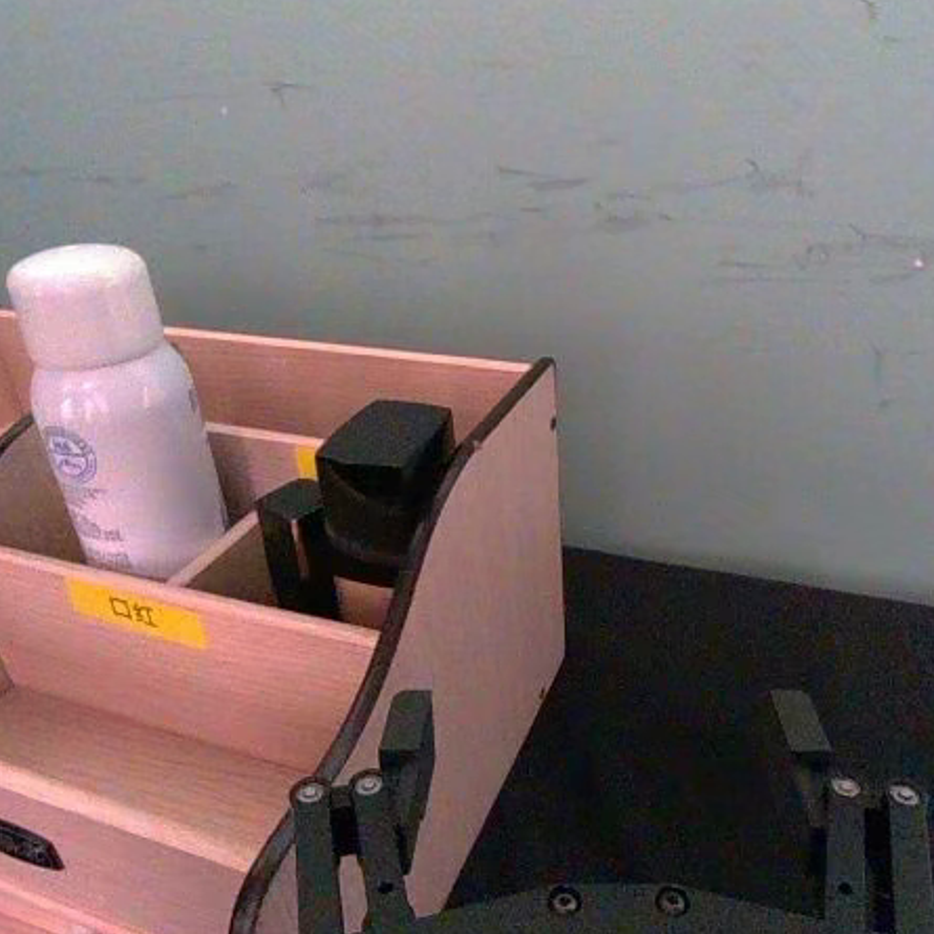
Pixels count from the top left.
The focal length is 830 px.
How long does the bottle at pixel (112, 387) measure from end to end (cm)? A rough figure will do. Tell me briefly.
It measures roughly 10 cm.
